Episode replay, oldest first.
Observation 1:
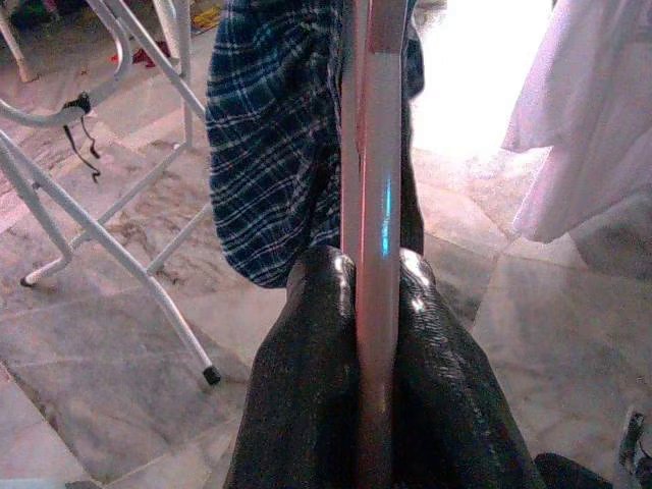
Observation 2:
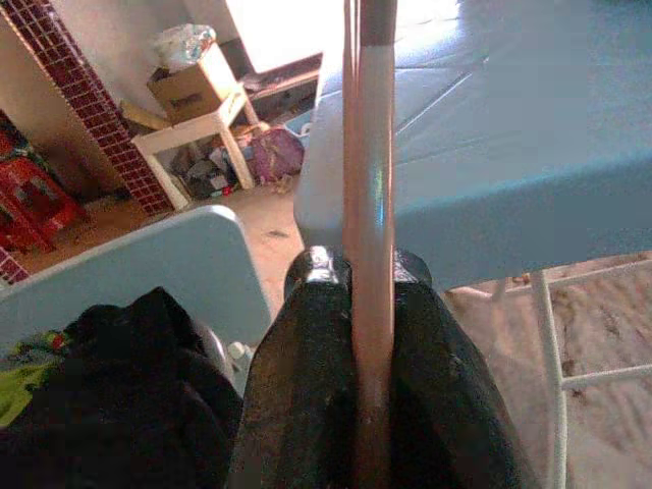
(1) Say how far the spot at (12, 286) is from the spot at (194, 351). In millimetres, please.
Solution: 256
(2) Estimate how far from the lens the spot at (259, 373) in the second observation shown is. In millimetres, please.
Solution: 61
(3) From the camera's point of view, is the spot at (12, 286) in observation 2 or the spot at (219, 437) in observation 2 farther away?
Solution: spot at (12, 286) in observation 2
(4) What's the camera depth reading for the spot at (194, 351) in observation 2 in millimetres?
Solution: 337
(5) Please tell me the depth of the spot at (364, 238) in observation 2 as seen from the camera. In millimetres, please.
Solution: 68
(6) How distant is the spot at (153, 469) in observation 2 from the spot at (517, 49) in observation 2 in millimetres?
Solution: 335
